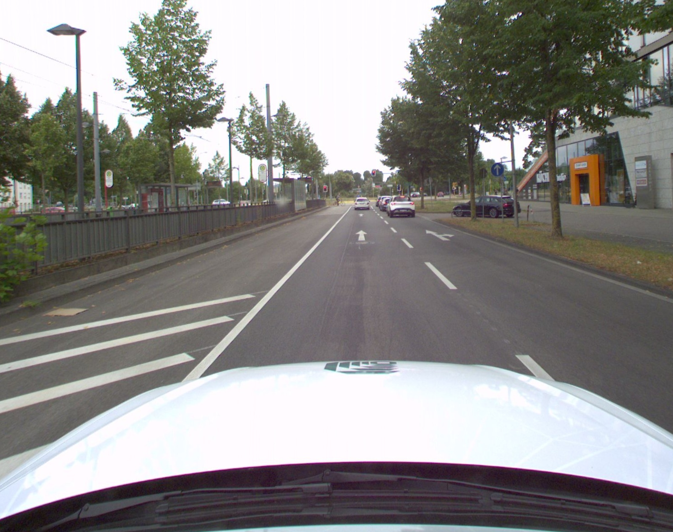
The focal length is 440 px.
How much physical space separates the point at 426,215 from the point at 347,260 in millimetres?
24371

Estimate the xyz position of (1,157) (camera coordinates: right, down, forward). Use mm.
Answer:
(-25829, -8360, 34236)

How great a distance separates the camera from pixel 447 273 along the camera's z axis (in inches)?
342

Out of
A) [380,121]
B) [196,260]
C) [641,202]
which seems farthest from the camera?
[380,121]

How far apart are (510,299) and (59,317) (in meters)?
6.28

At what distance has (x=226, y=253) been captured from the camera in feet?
42.7

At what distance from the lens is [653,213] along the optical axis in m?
23.3

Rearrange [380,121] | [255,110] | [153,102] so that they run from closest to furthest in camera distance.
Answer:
1. [153,102]
2. [255,110]
3. [380,121]

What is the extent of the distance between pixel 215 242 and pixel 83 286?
274 inches

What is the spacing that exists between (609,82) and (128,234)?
13.3 m

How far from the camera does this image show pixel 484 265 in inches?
382

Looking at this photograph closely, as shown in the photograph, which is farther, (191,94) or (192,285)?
(191,94)

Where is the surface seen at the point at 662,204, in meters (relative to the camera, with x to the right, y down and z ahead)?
(20.59, -3.84, 26.80)

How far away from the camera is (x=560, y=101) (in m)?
11.0

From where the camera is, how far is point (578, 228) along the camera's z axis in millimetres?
18337

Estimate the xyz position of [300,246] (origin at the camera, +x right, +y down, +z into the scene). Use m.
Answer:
(-1.15, -0.67, 14.21)

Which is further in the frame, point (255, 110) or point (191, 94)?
point (255, 110)

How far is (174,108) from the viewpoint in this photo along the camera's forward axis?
12.7 m

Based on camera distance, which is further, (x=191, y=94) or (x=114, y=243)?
(x=191, y=94)

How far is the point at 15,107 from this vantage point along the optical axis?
33.1 meters

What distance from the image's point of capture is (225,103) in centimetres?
1435

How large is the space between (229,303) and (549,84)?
10.1 meters

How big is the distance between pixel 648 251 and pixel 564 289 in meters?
4.96
